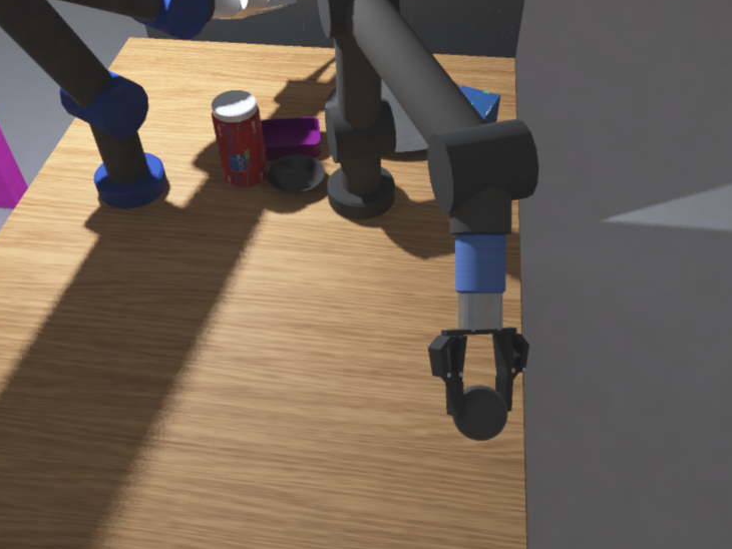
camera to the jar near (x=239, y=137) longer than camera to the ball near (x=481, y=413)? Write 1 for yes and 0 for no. 1
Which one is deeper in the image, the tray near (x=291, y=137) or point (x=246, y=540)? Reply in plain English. The farther one is the tray near (x=291, y=137).
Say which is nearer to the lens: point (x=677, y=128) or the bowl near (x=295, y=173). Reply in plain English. I'd say the bowl near (x=295, y=173).
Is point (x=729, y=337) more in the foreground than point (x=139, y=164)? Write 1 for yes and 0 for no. 0
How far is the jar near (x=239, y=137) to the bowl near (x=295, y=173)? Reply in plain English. Looks like 13.1 centimeters.
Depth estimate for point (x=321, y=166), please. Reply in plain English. Point (x=321, y=166) sits about 119.0 centimeters away.
